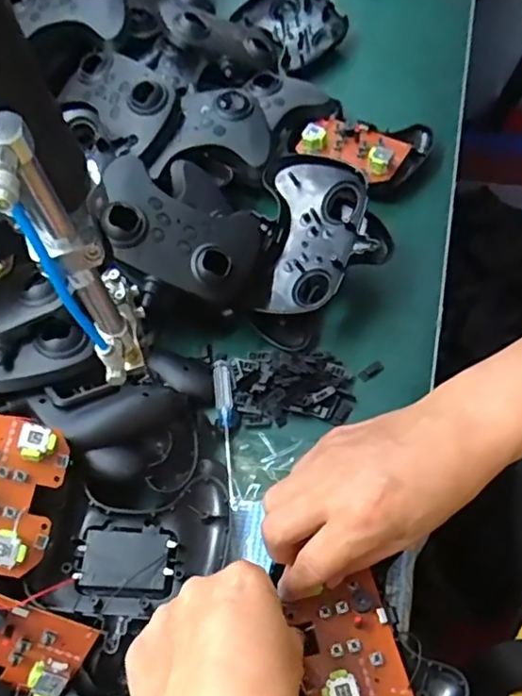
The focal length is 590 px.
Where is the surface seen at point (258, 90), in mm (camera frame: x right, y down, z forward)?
(-1, -223, 594)

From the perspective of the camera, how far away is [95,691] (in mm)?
312

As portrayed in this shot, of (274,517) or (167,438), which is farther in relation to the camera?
(167,438)

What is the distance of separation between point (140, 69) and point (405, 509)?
0.447m

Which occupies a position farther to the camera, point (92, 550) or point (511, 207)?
point (511, 207)

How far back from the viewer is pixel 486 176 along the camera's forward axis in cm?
114.8

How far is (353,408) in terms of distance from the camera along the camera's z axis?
0.433 metres

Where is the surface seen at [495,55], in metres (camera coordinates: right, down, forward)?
(0.375, -0.448, 1.044)

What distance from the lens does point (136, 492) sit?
37.3cm

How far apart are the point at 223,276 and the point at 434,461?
0.215 meters

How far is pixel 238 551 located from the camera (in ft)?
1.180

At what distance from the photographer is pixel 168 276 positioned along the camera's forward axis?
42.9cm

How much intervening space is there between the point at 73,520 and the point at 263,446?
139 millimetres

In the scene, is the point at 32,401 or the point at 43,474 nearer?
the point at 43,474

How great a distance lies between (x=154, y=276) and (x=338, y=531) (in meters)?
0.233

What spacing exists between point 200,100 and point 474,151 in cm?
72.0

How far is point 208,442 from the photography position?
41.7 centimetres

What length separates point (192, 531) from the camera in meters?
0.363

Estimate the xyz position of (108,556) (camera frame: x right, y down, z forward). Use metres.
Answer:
(-0.094, 0.129, 0.345)

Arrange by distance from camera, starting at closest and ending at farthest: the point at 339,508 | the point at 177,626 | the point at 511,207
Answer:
the point at 177,626, the point at 339,508, the point at 511,207

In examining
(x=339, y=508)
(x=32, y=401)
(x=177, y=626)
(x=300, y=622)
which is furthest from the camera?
(x=32, y=401)

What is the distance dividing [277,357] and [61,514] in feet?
0.627

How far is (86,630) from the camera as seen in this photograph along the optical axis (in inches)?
12.53
